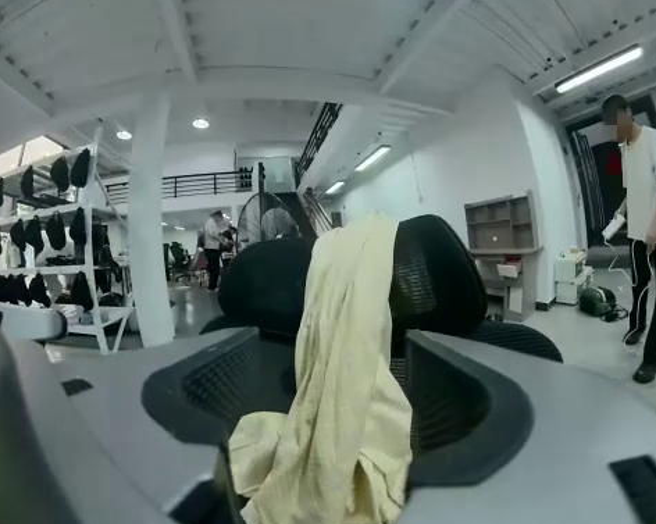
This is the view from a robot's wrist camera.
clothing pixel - (341, 388)
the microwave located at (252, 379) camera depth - Not in the image
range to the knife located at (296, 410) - Knife not found
